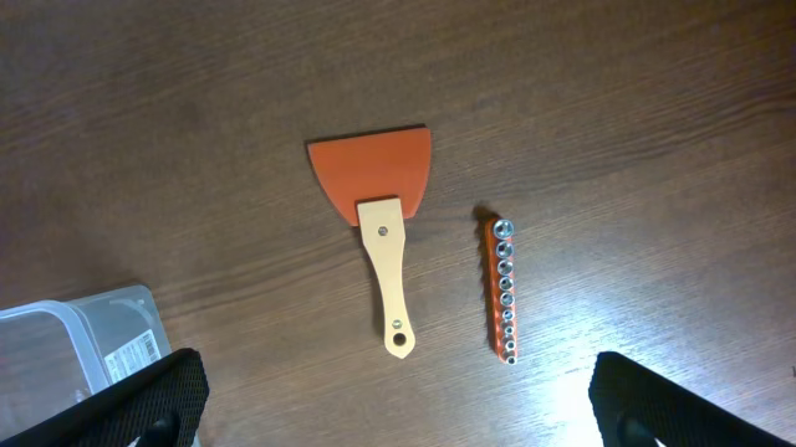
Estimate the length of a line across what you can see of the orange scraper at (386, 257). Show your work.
Real size: about 18.3 cm
Opposite edges: (368, 134), (401, 358)
Size in pixels = sqrt((401 - 368)^2 + (358 - 134)^2) = 226 px
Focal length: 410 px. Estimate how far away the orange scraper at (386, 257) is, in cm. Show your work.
Distance from the camera = focal length * real size / size in pixels = 410 * 18.3 / 226 = 33.2 cm
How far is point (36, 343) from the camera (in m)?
0.334
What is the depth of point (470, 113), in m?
0.331
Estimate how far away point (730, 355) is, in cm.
35.0
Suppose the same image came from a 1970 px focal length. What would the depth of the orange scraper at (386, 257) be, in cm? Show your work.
Distance from the camera = focal length * real size / size in pixels = 1970 * 18.3 / 226 = 159.5 cm
